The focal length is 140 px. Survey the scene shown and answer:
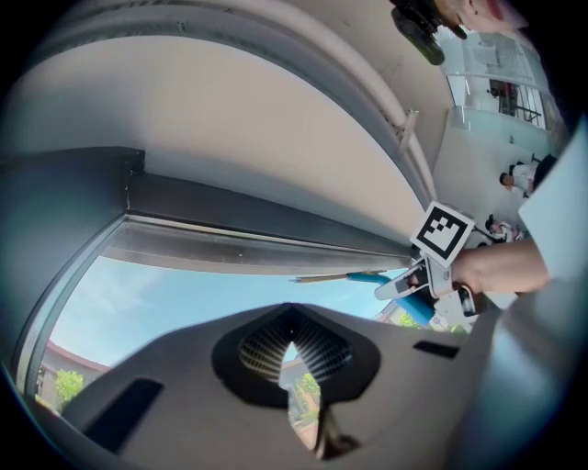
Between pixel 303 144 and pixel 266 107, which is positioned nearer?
pixel 266 107

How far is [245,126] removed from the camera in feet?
0.742

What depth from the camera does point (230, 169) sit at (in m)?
0.260

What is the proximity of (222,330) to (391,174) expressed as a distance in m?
0.694

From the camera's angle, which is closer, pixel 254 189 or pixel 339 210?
pixel 254 189

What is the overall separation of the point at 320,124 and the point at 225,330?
1.315 feet

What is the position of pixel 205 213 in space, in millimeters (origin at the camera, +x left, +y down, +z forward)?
(167, -42, 244)

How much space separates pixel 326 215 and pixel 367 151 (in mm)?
254

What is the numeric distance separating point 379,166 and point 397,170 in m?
0.148

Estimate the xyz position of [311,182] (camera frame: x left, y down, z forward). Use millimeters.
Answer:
(-55, -142, 356)

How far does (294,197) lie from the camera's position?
0.360 meters

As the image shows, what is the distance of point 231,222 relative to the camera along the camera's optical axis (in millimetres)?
270

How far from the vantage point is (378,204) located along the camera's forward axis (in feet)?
1.765

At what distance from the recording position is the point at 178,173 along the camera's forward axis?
218 mm

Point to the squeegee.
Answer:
(362, 276)

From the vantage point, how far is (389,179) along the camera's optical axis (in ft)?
1.606

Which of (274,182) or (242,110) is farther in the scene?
(274,182)

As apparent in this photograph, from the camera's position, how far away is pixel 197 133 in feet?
0.642
